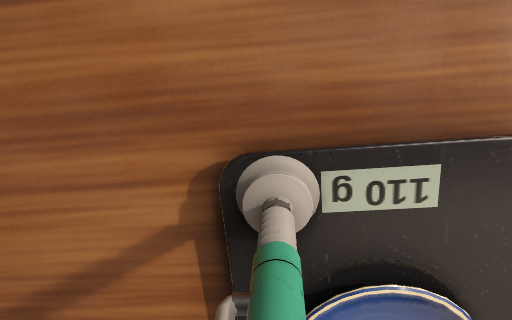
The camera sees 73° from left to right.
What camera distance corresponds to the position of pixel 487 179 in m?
0.177

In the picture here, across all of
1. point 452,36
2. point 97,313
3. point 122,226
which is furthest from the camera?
point 97,313

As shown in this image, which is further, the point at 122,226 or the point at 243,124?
the point at 122,226

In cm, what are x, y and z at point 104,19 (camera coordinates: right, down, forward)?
(-7.8, -7.2, 18.0)

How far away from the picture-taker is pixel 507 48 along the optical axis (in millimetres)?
172

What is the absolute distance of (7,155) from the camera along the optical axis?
0.210 meters

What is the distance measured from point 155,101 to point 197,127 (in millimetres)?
27

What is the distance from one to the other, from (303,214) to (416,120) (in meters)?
0.080

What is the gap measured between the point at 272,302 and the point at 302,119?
113mm

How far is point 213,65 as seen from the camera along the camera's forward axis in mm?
184

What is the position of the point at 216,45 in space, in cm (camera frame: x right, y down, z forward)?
(-2.0, -5.9, 18.1)

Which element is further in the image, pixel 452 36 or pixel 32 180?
pixel 32 180

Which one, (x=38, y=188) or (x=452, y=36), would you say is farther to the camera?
(x=38, y=188)

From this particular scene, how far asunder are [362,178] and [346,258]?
50 millimetres

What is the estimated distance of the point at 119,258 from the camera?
0.754 feet

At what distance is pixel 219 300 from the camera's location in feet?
0.776

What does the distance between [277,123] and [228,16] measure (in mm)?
61

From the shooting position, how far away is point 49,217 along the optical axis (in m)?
0.223

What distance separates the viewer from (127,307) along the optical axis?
244 mm

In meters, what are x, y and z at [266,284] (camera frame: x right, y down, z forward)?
(0.003, 0.038, 0.108)

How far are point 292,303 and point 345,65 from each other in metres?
0.125

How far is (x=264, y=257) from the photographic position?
0.400 ft

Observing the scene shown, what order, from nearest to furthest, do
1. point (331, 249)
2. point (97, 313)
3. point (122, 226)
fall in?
point (331, 249) → point (122, 226) → point (97, 313)
